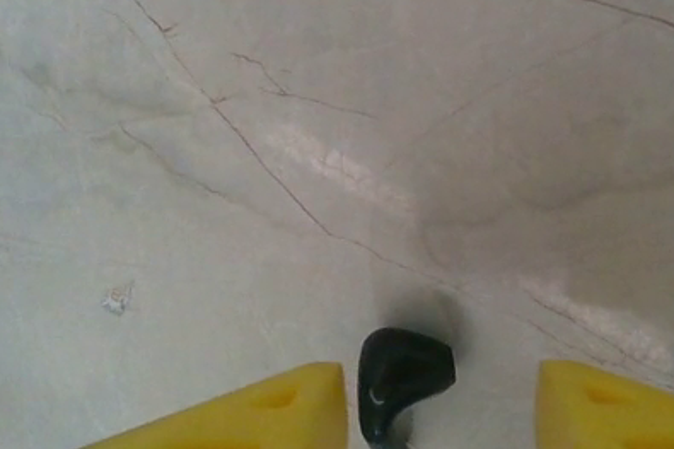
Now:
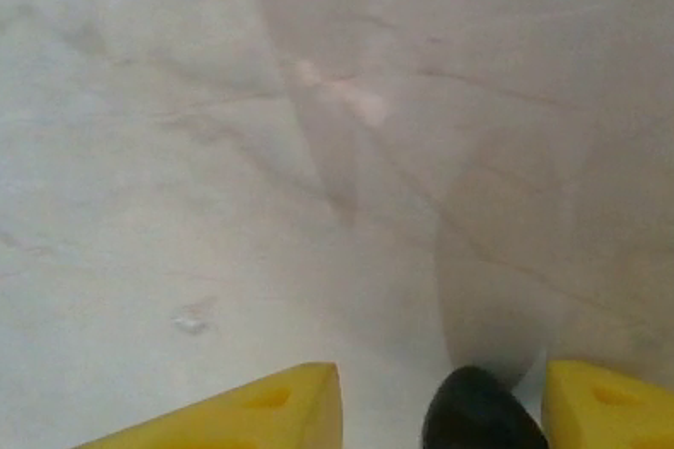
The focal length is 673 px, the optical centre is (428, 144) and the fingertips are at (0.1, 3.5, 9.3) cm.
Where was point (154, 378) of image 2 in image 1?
[88, 357]
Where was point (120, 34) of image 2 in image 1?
[63, 70]
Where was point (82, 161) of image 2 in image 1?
[33, 171]
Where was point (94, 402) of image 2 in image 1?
[38, 383]
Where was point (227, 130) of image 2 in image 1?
[142, 142]
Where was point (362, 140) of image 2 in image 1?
[240, 146]
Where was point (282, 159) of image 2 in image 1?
[183, 163]
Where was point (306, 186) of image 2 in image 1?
[201, 184]
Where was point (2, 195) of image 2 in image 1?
out of view
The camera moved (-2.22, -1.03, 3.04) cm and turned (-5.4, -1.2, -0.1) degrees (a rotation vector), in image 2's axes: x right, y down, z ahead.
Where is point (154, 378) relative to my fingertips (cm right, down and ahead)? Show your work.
In image 1: (88, 357)
Lens distortion: small
With the camera's turn undone = (88, 357) rotated by (5.4, 1.2, 0.1) degrees = (113, 287)
Parallax in y = 287 - 378 = -91 px
Pixels from centre = 287 - 144 = 143 px
Depth = (focal length × move down - pixels from centre × move ahead) / parallax = (673 × (-1.03) - 143 × 3.04) / (-91) = (-693.19 - 434.72) / (-91) = -1127.91 / (-91) = 12.4 cm
Right of the camera = (x - centre x) × depth / focal length = (154 - 428) × 12.4 / 673 = -5.0 cm
Down from the camera = (y - centre y) × depth / focal length = (378 - 144) × 12.4 / 673 = 4.3 cm
Offset = (right, down, depth) - fingertips = (-5.0, 4.3, 12.4) - (0.1, 3.5, 9.3) = (-5.1, 0.8, 3.1) cm
Between the fingers? no
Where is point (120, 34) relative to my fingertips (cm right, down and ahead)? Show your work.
In image 1: (63, 70)
Lens distortion: small
With the camera's turn undone = (63, 70) rotated by (5.4, 1.2, 0.1) degrees = (76, 6)
Parallax in x = 76 - 120 = -44 px
Pixels from centre = 76 - 428 = -352 px
Depth = (focal length × move right - pixels from centre × move ahead) / parallax = (673 × (-2.22) - (-352) × 3.04) / (-44) = (-1494.06 - (-1070.08)) / (-44) = -423.98 / (-44) = 9.6 cm
Right of the camera = (x - centre x) × depth / focal length = (120 - 428) × 9.6 / 673 = -4.4 cm
Down from the camera = (y - centre y) × depth / focal length = (34 - 144) × 9.6 / 673 = -1.6 cm
Offset = (right, down, depth) - fingertips = (-4.4, -1.6, 9.6) - (0.1, 3.5, 9.3) = (-4.5, -5.1, 0.3) cm
Between the fingers? no
